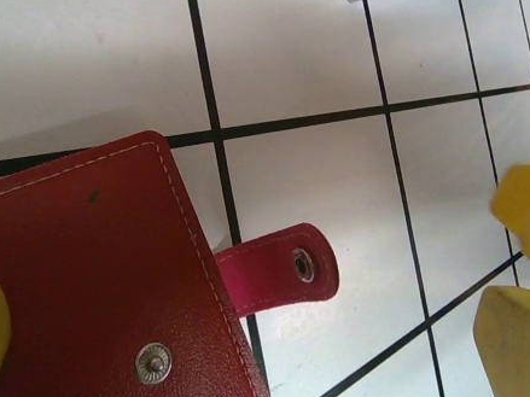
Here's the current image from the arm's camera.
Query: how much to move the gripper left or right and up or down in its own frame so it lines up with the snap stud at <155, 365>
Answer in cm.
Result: The gripper should go 2.0 cm to the left and 2.5 cm down.
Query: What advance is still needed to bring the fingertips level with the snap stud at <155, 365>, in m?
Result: 0.006 m more.
